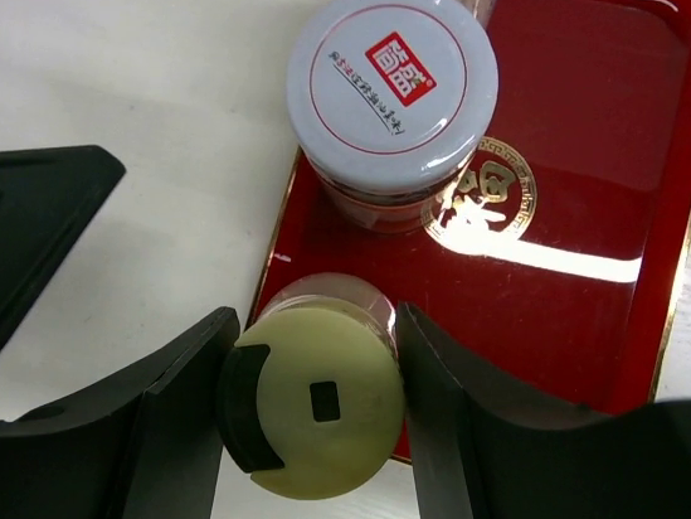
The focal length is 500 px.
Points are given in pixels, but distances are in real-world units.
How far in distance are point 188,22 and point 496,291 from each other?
20.7 cm

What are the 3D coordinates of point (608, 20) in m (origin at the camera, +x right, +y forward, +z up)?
(0.124, 0.232, 0.112)

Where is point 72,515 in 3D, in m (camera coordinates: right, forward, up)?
(-0.034, 0.060, -0.032)

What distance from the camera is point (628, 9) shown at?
23.1 centimetres

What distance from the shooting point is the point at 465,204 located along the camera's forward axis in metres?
0.230

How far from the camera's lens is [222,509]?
0.228 m

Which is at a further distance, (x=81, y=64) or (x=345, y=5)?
(x=81, y=64)

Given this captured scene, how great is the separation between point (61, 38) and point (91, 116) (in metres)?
0.050

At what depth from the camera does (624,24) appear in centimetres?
23.1

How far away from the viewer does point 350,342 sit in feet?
0.393

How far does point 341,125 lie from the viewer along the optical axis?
14.0cm

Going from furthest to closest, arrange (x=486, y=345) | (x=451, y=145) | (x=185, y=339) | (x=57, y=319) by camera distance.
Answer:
(x=57, y=319) → (x=486, y=345) → (x=451, y=145) → (x=185, y=339)

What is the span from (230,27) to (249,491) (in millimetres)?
229

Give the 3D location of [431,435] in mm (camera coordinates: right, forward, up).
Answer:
(18, 103, -36)

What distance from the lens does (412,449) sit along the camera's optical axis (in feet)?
0.421

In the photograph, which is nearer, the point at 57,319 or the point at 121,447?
the point at 121,447

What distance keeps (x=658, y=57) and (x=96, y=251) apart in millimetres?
286

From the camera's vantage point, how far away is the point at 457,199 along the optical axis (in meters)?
0.231

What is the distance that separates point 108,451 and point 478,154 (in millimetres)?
204

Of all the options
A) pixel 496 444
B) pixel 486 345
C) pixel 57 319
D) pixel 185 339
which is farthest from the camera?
pixel 57 319

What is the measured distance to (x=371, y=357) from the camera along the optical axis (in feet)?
0.392

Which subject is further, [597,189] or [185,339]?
[597,189]

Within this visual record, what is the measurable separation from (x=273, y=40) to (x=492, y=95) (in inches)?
5.89
